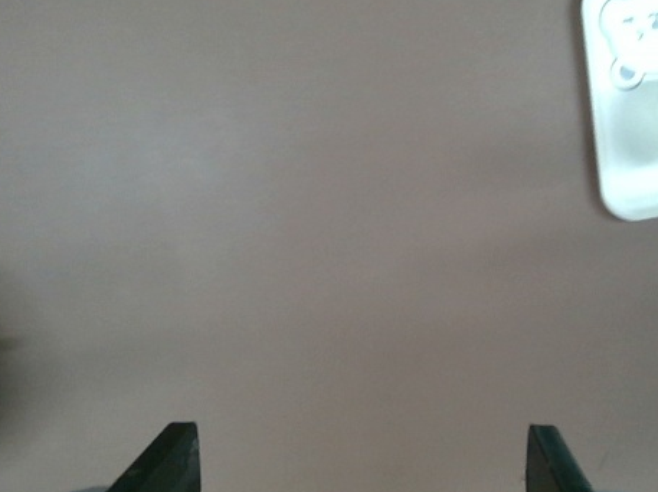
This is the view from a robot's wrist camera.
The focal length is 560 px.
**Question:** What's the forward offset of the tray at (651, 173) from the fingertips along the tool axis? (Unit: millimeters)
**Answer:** 358 millimeters

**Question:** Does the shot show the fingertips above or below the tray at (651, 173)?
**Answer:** below

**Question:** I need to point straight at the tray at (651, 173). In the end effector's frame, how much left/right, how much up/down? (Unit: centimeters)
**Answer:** right: 24.3 centimeters / up: 9.6 centimeters

